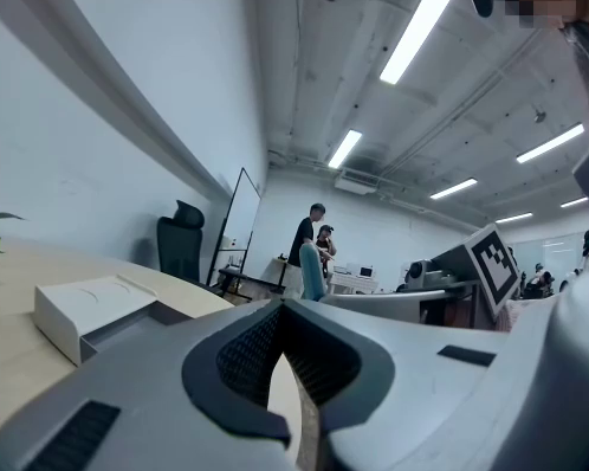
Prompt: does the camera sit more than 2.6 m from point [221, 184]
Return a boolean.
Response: False

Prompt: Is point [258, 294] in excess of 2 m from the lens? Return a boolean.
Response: True

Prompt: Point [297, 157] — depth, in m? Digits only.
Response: 3.82

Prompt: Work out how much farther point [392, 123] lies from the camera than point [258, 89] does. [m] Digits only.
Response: 0.66

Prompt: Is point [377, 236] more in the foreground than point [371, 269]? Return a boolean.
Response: False

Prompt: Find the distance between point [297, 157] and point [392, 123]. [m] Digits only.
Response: 2.10

